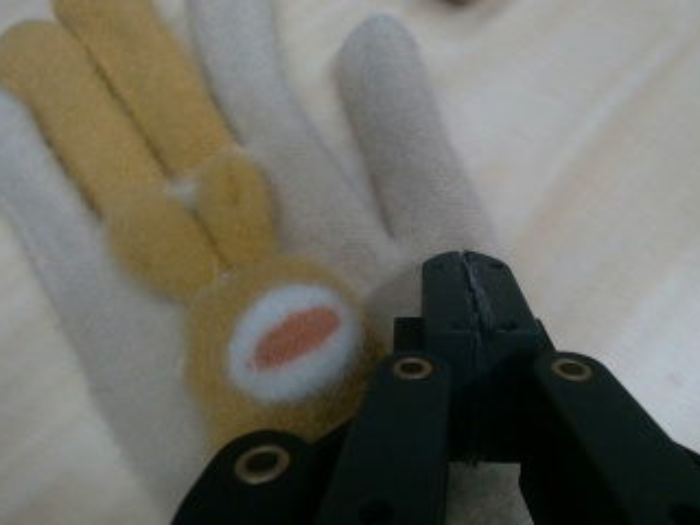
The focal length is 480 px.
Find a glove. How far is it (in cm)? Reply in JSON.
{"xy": [228, 267], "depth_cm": 9.6}
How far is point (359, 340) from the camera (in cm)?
9.1
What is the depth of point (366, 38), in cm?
13.3
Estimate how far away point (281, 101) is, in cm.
12.8
